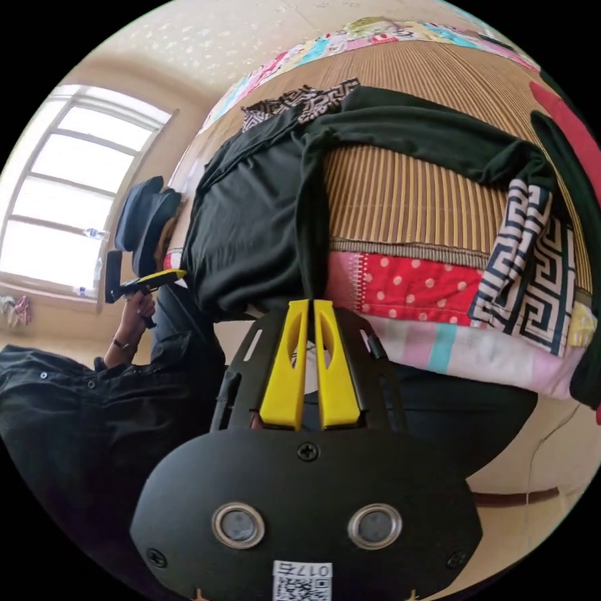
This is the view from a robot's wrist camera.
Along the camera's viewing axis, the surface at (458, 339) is 170 mm out.
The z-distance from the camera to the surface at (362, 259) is 227 mm.
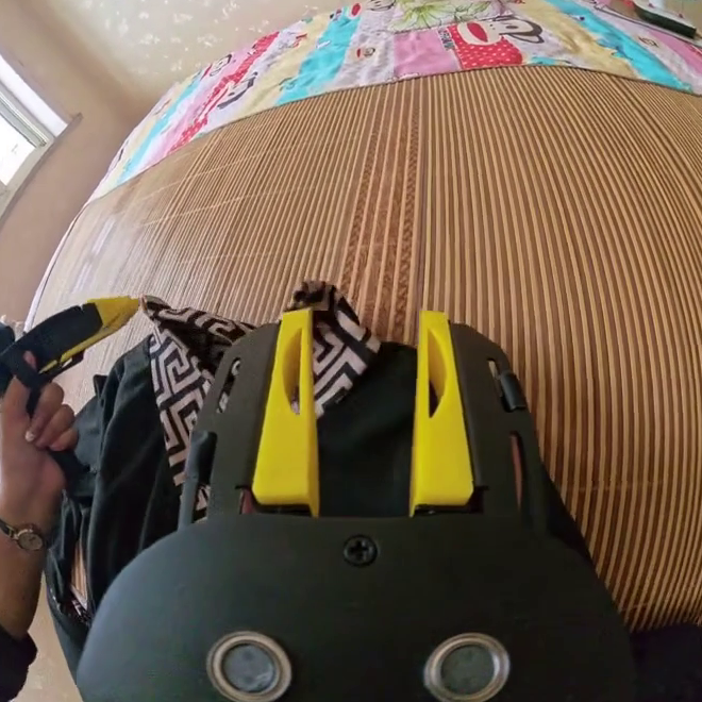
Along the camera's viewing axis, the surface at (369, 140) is 385 mm out.
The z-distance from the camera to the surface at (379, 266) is 310 mm.
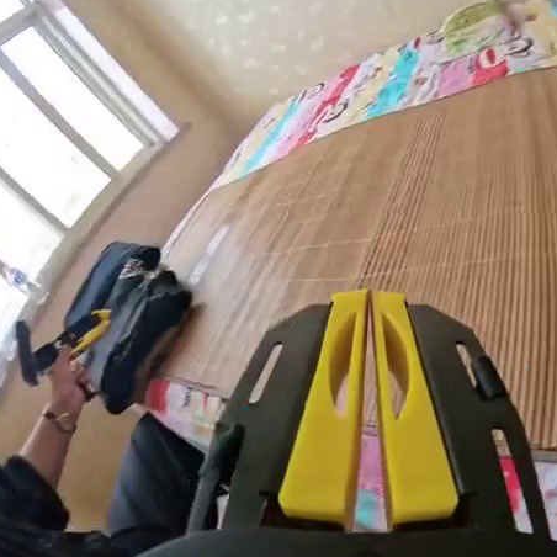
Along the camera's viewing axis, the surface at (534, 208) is 468 mm out.
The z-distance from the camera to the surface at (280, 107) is 2246 mm.
